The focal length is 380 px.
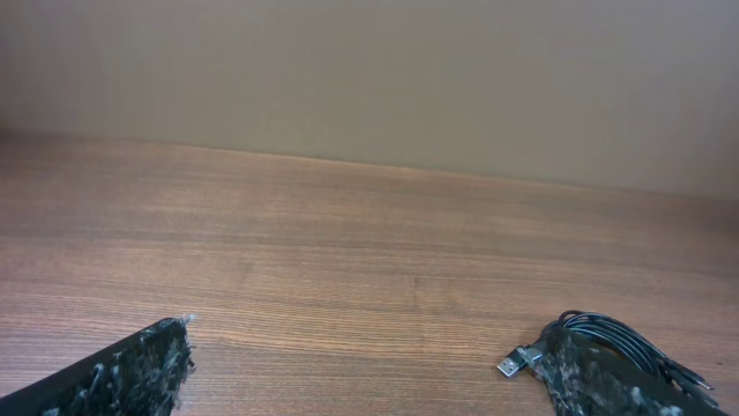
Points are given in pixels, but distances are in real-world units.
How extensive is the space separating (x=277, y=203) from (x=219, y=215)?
0.072 metres

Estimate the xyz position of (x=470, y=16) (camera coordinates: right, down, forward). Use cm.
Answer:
(14.0, -27.0, 52.2)

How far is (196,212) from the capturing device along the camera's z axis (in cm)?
44.0

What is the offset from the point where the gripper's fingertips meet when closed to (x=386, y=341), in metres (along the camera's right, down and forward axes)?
(0.014, 0.076, 0.217)

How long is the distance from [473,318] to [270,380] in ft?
0.613

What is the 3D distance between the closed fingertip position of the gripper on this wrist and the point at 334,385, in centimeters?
20.1

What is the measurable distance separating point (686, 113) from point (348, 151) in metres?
0.550

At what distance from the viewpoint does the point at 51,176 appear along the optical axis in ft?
1.544

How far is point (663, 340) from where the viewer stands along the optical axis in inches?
13.83

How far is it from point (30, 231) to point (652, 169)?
88.4cm

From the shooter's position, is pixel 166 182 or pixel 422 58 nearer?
pixel 166 182

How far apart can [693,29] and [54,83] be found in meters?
0.941

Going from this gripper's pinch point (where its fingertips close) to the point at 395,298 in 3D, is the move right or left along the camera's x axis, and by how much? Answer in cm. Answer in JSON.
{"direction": "right", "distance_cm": 2.5}

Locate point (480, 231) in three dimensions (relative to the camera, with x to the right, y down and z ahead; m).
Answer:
(0.142, 0.029, 0.482)

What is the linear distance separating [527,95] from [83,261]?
60.6cm

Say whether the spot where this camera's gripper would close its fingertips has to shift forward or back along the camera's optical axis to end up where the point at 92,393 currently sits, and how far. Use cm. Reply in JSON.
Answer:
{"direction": "back", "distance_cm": 3.1}

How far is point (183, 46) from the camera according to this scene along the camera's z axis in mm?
534

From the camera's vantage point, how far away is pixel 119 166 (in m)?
0.510

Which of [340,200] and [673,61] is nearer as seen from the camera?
[340,200]

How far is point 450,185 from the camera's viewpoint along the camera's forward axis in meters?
0.589

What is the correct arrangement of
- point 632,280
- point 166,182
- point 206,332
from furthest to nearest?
point 166,182 → point 632,280 → point 206,332

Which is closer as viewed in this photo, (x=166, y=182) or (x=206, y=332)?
(x=206, y=332)

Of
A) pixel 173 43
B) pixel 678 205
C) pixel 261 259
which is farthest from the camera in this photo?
pixel 678 205

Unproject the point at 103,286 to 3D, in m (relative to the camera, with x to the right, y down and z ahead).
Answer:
(-0.234, 0.067, 0.325)

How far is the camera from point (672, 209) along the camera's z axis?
0.614 m

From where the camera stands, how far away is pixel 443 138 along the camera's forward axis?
24.09 inches

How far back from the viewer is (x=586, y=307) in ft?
1.241
